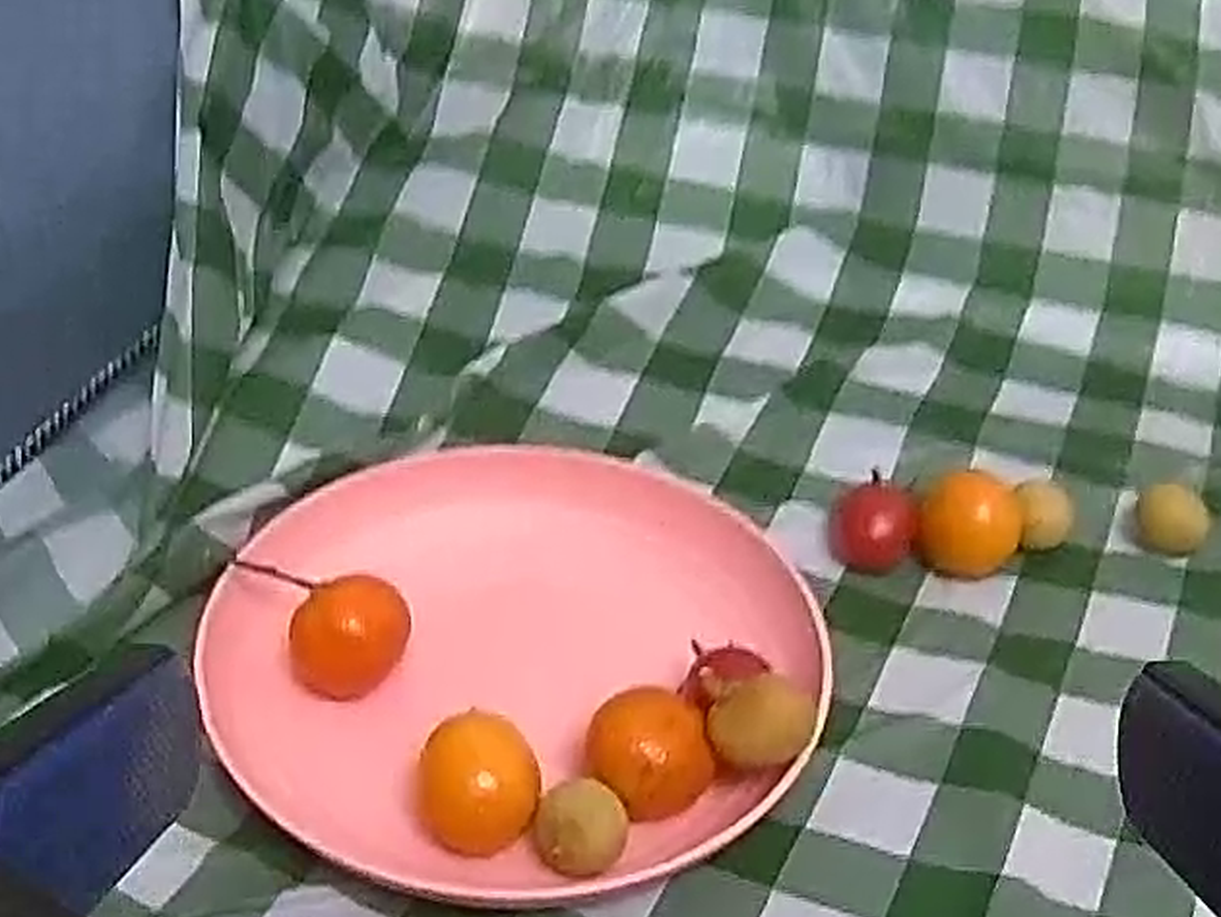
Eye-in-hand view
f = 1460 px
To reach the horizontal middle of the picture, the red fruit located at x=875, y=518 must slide left.
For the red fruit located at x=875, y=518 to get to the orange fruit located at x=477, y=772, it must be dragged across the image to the left.
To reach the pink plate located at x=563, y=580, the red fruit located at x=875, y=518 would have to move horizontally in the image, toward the left.
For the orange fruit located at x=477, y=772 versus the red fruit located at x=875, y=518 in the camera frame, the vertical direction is down.
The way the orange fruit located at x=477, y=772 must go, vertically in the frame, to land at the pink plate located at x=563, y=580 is up.
